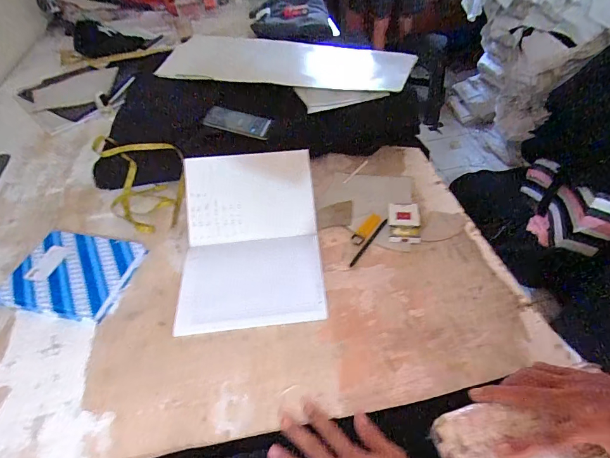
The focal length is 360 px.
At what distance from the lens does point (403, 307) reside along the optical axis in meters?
0.587

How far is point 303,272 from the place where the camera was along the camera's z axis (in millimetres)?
639

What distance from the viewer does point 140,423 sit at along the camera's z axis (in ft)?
1.622

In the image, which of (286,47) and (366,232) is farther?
(286,47)

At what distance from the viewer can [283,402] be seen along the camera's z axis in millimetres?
497

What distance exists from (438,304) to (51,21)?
1.566 metres

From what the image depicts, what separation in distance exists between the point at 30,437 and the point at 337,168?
27.35 inches

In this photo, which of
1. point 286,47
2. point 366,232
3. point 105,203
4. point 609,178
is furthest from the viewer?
point 609,178

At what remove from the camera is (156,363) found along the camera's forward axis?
21.89 inches

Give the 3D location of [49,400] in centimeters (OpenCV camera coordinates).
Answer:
(-36.7, 24.8, 52.9)

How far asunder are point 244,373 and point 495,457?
0.334m

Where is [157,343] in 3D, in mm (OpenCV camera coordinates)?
(-235, 184, 580)

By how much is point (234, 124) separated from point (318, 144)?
0.286m

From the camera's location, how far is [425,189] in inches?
30.28

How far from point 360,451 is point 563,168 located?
154.8 cm

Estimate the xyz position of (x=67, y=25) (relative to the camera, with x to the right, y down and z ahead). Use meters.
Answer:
(-0.858, -0.735, 1.325)

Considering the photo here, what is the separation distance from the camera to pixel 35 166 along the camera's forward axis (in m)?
0.941

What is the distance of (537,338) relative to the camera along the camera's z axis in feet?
1.739

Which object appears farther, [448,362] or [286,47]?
[286,47]

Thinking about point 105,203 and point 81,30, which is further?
point 81,30

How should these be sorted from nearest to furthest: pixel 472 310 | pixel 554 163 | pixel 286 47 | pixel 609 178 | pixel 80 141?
1. pixel 472 310
2. pixel 80 141
3. pixel 286 47
4. pixel 609 178
5. pixel 554 163

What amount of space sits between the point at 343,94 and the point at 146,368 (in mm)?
715

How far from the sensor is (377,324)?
57.2 cm
